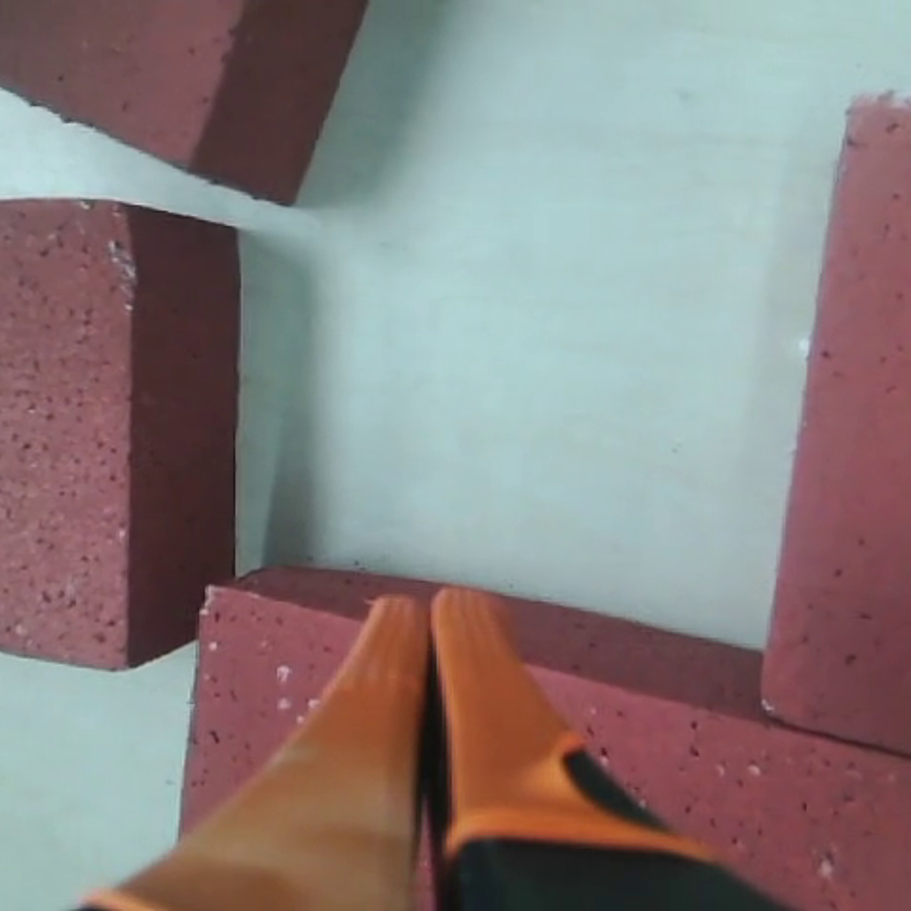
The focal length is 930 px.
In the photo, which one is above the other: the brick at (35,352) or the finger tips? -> the brick at (35,352)
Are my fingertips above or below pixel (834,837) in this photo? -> above
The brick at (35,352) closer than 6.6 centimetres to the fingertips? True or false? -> false
